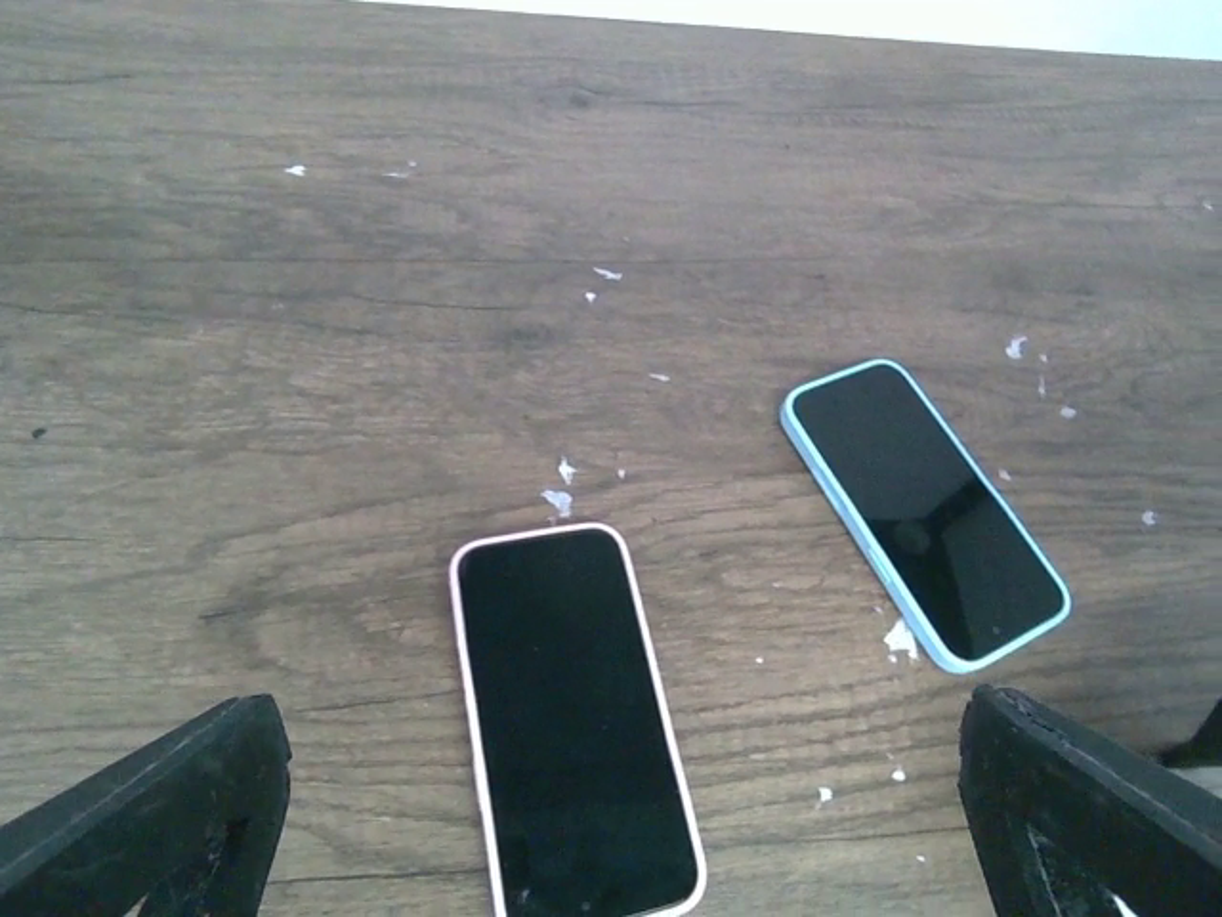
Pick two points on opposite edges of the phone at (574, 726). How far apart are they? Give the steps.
Actual size ~ 7.4 cm
Opposite edges: (475, 742), (667, 713)
Size in the image = sqrt((667 - 475)**2 + (742 - 713)**2) = 194 px
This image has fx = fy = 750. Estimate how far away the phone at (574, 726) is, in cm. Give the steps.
Distance from the camera = focal length * actual size / size in the image = 750 * 7.4 / 194 = 28.6 cm
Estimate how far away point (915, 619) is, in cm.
32.5
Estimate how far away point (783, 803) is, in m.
0.292
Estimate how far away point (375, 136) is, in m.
0.437
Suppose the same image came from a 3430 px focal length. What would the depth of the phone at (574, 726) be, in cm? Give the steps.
Distance from the camera = focal length * actual size / size in the image = 3430 * 7.4 / 194 = 130.8 cm
